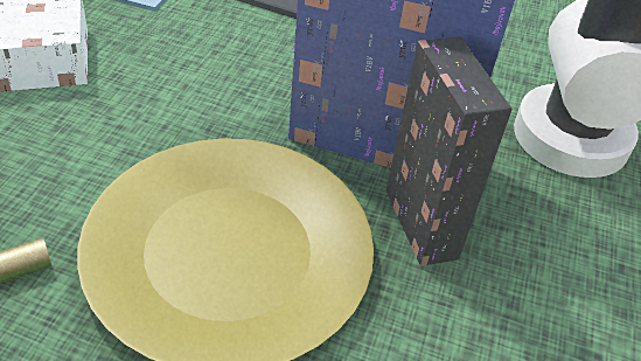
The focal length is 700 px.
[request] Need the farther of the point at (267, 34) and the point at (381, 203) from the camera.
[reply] point at (267, 34)
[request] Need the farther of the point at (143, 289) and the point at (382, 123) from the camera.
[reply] point at (382, 123)
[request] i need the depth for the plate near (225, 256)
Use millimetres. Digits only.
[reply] 635
